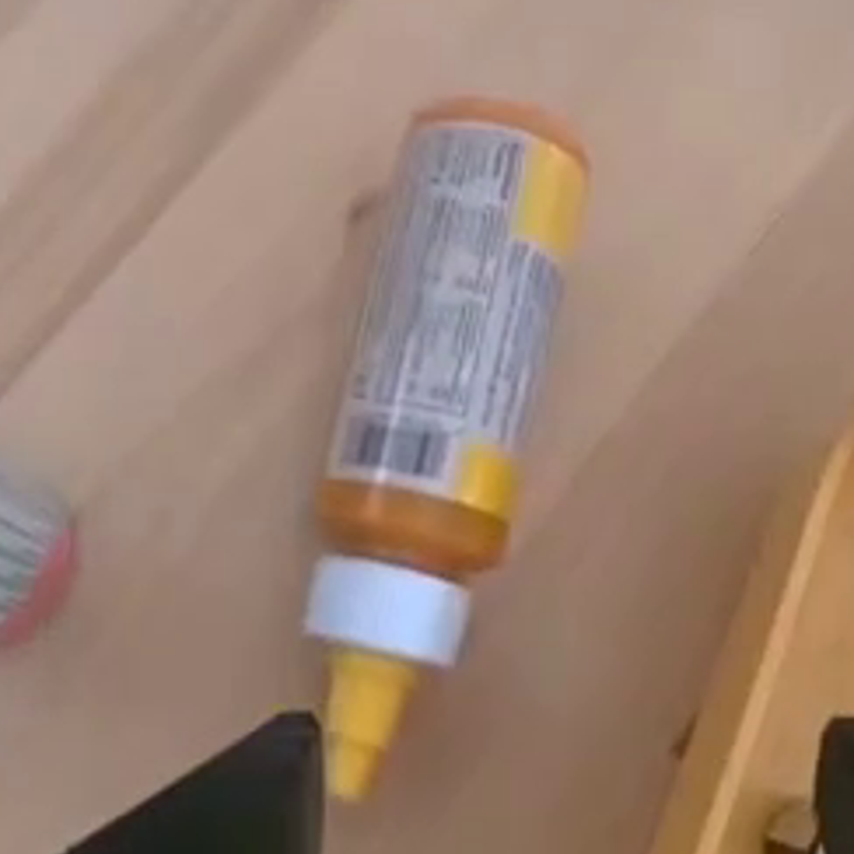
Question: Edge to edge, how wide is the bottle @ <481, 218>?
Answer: 3.0 cm.

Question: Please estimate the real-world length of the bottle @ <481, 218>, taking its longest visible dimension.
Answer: 12.2 cm.

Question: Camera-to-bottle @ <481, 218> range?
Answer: 19.2 cm.

